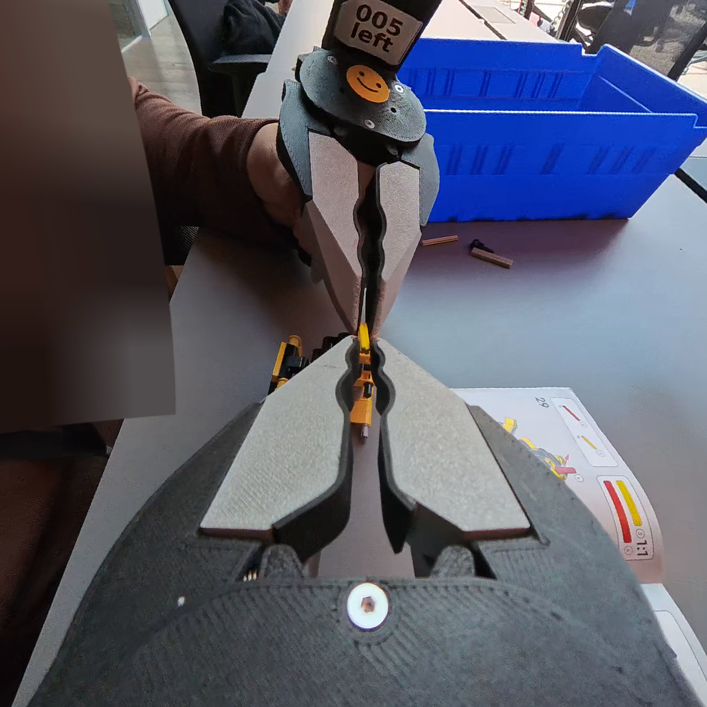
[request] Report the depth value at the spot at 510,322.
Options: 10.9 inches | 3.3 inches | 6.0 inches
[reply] 10.9 inches
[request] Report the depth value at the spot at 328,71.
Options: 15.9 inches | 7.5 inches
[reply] 7.5 inches
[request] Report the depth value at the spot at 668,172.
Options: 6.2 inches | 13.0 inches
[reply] 13.0 inches
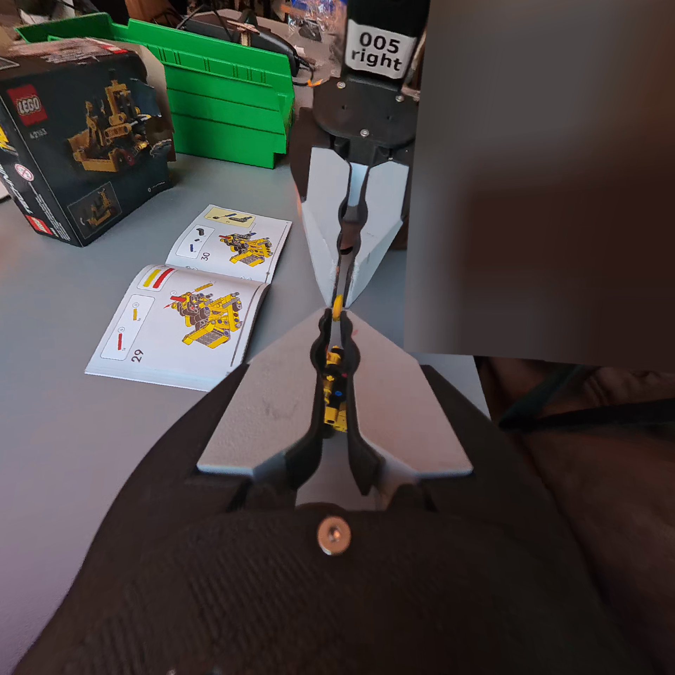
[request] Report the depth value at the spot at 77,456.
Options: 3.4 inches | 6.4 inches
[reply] 6.4 inches
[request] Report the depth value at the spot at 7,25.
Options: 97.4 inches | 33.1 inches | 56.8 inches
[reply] 97.4 inches
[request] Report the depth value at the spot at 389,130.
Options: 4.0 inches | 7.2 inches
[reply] 7.2 inches
